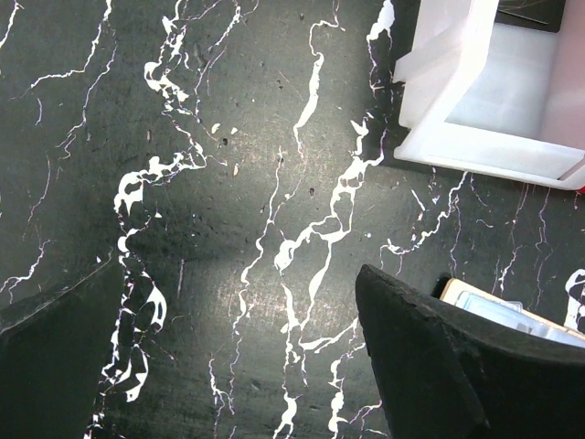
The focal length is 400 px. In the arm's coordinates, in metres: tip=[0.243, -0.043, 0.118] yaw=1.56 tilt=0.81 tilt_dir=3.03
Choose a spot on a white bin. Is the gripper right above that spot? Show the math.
White bin: pixel (519, 105)
Going straight down, the gripper lands at: (220, 239)
Offset right in the image ≈ 0.201 m
Offset up in the image ≈ 0.090 m
Image right, in the arm's axes = (cos(yaw), sin(yaw)) = (cos(1.56), sin(1.56)) = (0.011, 1.000)
Image up, in the arm's axes = (-sin(yaw), cos(yaw)) = (-1.000, 0.011)
Move = offset right * image right + offset up * image up = 0.201 * (0.011, 1.000) + 0.090 * (-1.000, 0.011) = (-0.088, 0.202) m
Target = tip + move = (0.243, -0.043) + (-0.088, 0.202) = (0.155, 0.159) m
Distance to move = sqrt((-0.088)^2 + 0.202^2) = 0.220 m
Lined up (within 0.02 m)? 0.220 >= 0.02, so no
